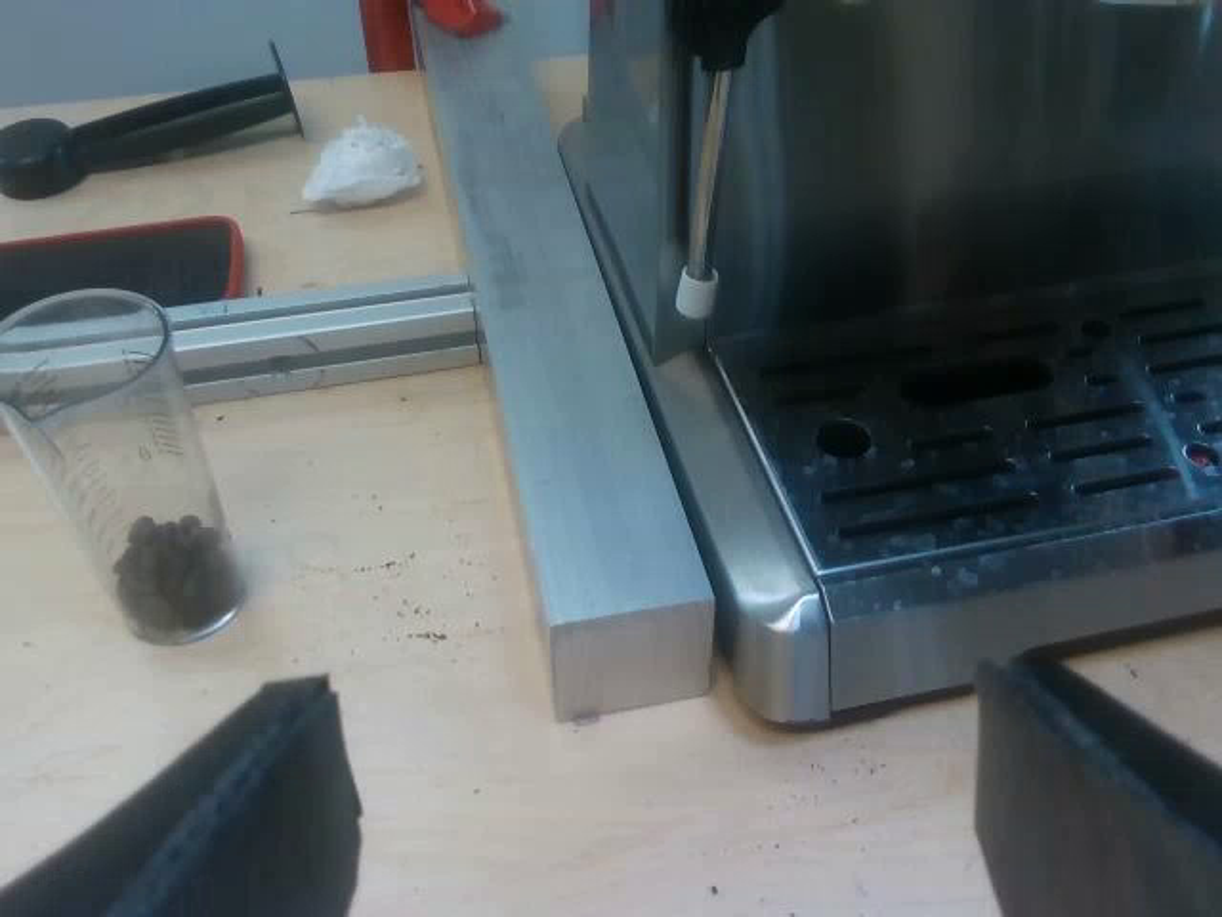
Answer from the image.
Operator: How much jaw opening does the crumpled white tissue at pixel [361, 167] require in inches? Round it. Return JSON.
Robot: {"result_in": 2}
Operator: What's the z-distance of the aluminium bar at pixel [564, 421] from the camera in inches? Round it. Return JSON.
Robot: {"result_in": 16}
Operator: What's the range from the camera to the espresso machine at pixel [917, 289] in inches? Round it. Return JSON.
Robot: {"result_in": 17}
Operator: How far back from the lens is the crumpled white tissue at pixel [361, 167] in inches? Round it. Return JSON.
Robot: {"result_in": 22}
